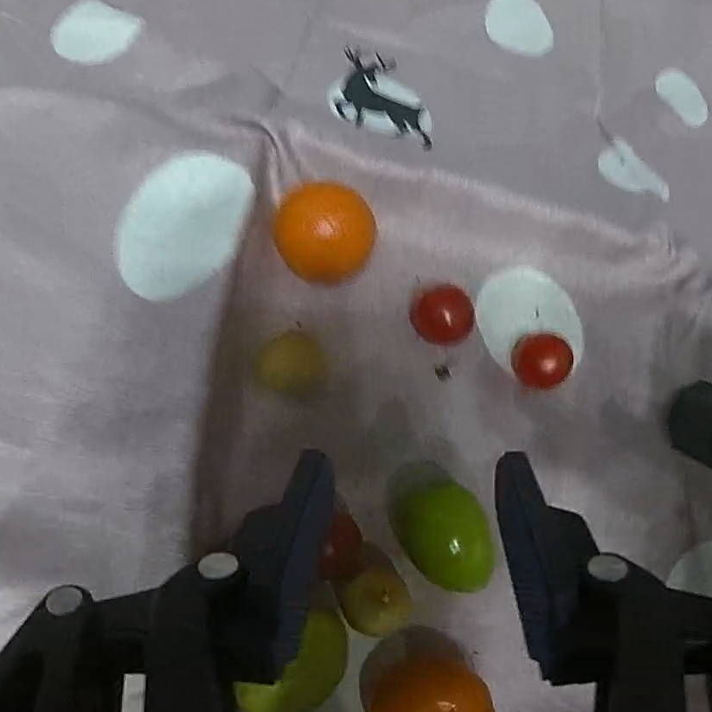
From the lens, the green apple near [308, 683] is about 13.3 centimeters away.
The width of the orange near [323, 229] is 4.3 centimeters.
The orange near [323, 229] sits 21.1 centimeters from the camera.
